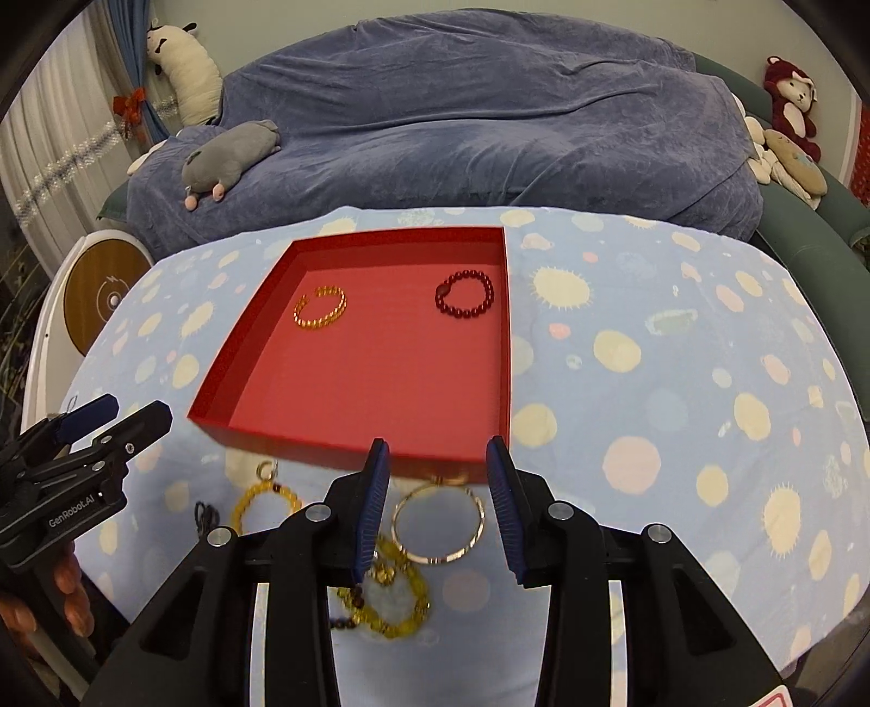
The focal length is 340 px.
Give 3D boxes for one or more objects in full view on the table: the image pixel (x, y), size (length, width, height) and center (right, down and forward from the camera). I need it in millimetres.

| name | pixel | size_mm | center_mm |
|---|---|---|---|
| red box | [435, 385] | [249, 249, 49] | [-64, -24, 285] |

